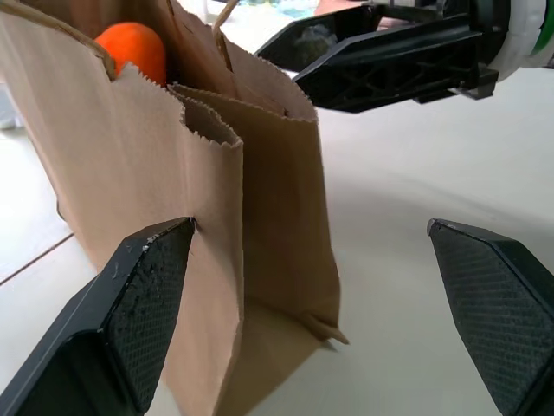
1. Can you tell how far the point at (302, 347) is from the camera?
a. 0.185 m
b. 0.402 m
a. 0.185 m
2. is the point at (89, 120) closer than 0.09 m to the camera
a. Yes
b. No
b. No
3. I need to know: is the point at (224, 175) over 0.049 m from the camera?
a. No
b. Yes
b. Yes
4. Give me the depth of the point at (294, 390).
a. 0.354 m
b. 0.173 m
b. 0.173 m
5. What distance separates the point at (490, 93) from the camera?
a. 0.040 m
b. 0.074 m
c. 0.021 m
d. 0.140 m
d. 0.140 m
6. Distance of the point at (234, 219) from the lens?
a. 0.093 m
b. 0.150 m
a. 0.093 m
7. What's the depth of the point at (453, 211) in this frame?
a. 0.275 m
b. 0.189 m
a. 0.275 m
